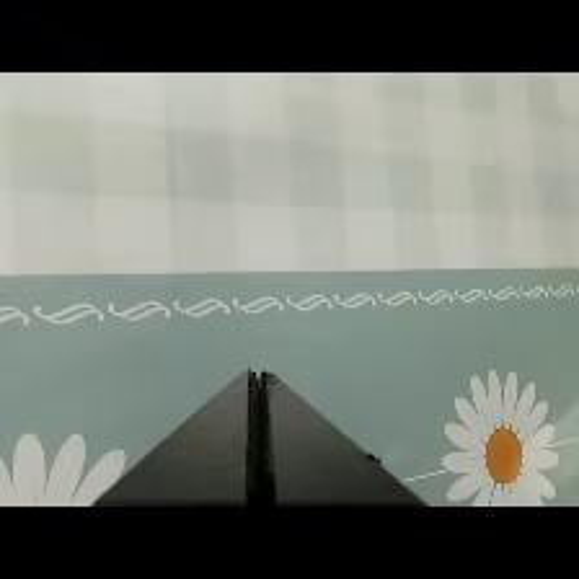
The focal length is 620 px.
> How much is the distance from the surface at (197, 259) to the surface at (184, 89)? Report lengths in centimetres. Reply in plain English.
approx 9.3 cm
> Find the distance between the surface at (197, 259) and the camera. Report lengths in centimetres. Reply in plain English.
Somewhere near 32.8 cm.
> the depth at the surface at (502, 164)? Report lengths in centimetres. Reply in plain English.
I'd estimate 46.2 cm.
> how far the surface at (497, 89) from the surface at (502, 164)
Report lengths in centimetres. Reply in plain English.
5.8 cm or so.
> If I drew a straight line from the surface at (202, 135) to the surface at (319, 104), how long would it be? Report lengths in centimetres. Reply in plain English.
Around 8.5 cm.
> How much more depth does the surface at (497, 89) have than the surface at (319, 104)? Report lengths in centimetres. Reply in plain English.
Around 8.8 cm, I think.
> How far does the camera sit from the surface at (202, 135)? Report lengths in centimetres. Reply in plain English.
I'd estimate 33.7 cm.
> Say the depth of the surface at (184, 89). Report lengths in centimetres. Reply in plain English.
That's 33.4 cm.
